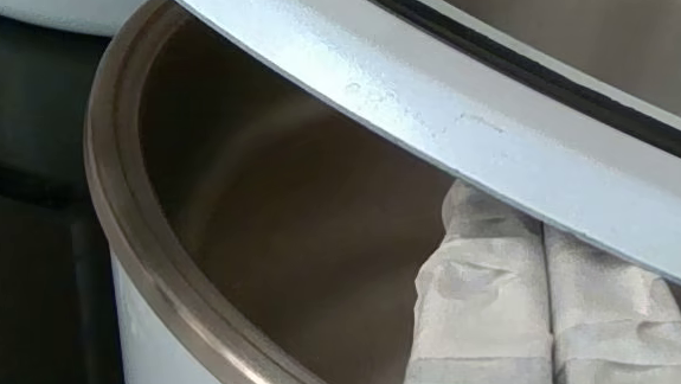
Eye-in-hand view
The depth of the spot at pixel (79, 258) is 0.33 m.
The spot at pixel (52, 94) appears at a camera distance of 0.42 m.
The spot at pixel (40, 100) lies at roughly 0.42 m from the camera.
Looking at the spot at pixel (44, 340) and the spot at pixel (68, 51), the camera sits closer to the spot at pixel (44, 340).
